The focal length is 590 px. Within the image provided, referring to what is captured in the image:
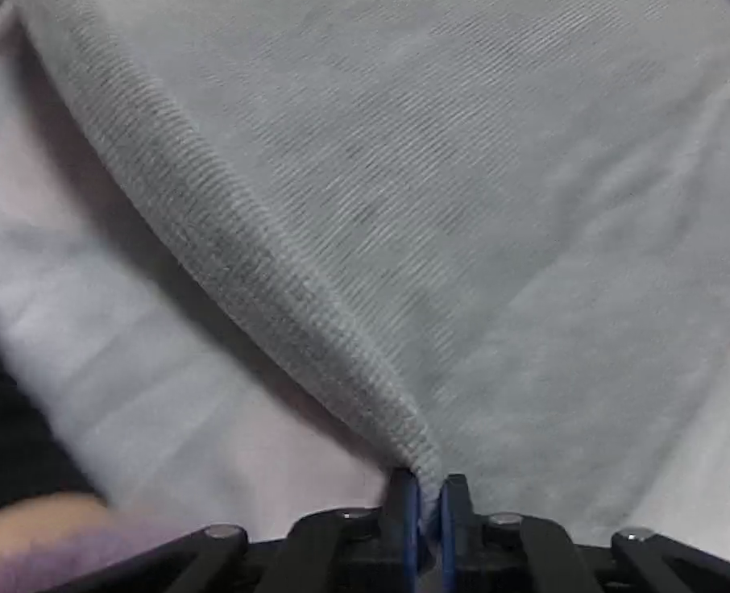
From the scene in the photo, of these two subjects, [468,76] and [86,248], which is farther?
[468,76]

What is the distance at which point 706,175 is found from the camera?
205 millimetres

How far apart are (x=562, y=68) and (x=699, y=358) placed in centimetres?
12.0

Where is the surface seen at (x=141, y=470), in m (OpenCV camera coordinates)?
(-0.061, 0.045, 0.150)

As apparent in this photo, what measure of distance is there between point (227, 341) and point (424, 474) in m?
0.067

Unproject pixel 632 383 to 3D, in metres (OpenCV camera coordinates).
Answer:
(0.083, 0.026, 0.173)

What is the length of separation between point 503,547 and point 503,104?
158mm

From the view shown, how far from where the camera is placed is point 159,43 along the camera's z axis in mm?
193

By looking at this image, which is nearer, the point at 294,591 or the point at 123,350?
the point at 294,591

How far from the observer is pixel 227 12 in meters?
0.202

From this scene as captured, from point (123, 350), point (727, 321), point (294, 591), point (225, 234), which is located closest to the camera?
point (294, 591)

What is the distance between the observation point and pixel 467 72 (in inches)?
8.08

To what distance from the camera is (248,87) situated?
191mm

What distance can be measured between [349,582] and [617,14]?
0.816ft

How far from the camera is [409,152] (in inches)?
7.49

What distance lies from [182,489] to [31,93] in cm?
14.5

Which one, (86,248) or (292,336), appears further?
(86,248)

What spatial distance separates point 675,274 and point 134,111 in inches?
6.84

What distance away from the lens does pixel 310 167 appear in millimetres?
183

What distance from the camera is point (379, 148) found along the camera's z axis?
189 mm

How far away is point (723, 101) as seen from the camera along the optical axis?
0.221 meters

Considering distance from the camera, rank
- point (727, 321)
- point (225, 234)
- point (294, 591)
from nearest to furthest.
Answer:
point (294, 591) < point (225, 234) < point (727, 321)

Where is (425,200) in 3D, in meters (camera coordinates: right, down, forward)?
(0.018, -0.030, 0.185)
